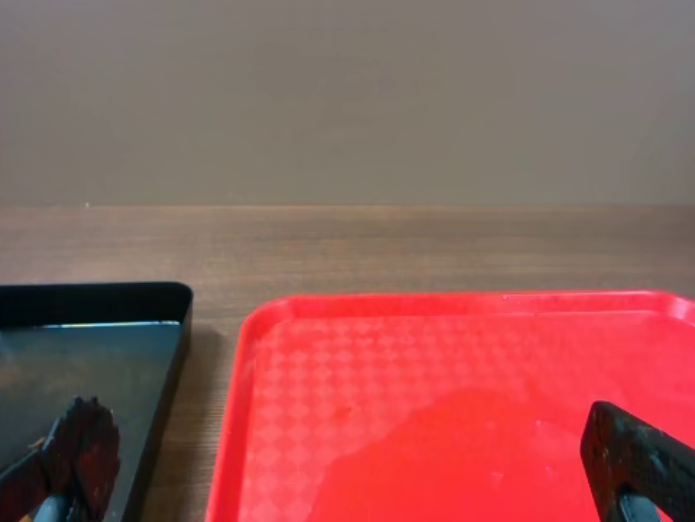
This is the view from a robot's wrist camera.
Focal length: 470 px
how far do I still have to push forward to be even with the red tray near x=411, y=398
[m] 0.181 m
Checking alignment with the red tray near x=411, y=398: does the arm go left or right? right
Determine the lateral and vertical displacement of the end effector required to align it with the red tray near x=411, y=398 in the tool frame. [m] right by 0.043 m and down by 0.156 m
